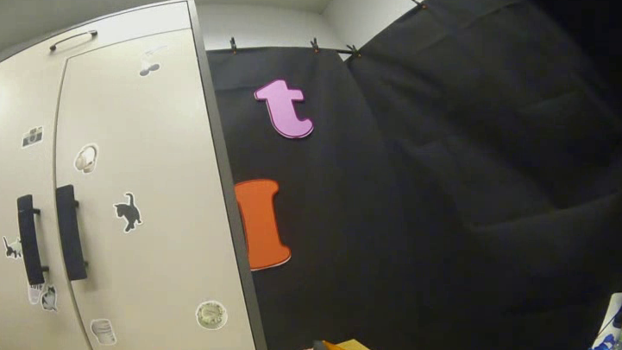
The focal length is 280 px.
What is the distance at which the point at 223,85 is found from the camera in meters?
0.945

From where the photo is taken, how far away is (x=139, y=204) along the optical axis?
0.300 m

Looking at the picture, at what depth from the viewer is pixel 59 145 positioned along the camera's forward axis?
0.903ft

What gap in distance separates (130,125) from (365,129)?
89.8 cm

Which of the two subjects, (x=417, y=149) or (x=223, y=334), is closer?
(x=223, y=334)

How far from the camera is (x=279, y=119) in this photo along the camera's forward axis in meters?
0.968

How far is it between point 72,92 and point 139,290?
377 millimetres

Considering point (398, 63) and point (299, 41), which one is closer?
point (398, 63)

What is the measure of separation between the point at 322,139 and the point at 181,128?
27.43 inches

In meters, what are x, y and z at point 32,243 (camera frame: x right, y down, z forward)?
(-0.355, 0.077, 0.209)

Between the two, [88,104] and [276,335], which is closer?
[88,104]

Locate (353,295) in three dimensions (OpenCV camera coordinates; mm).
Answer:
(174, 473, 905)

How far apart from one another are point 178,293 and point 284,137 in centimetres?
74.9

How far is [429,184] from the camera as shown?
3.068ft

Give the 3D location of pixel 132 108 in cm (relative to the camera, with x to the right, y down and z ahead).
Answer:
(-24.9, -12.8, 33.8)

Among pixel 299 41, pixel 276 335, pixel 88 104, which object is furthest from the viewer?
pixel 299 41

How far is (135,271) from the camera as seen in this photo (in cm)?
27.0

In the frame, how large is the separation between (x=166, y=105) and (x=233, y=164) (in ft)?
1.681

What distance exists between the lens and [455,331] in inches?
30.43

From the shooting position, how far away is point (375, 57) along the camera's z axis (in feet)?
3.607

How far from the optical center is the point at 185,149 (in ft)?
1.151

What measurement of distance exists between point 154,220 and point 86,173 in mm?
128

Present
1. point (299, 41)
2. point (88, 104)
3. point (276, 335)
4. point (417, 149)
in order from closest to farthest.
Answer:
point (88, 104)
point (276, 335)
point (417, 149)
point (299, 41)
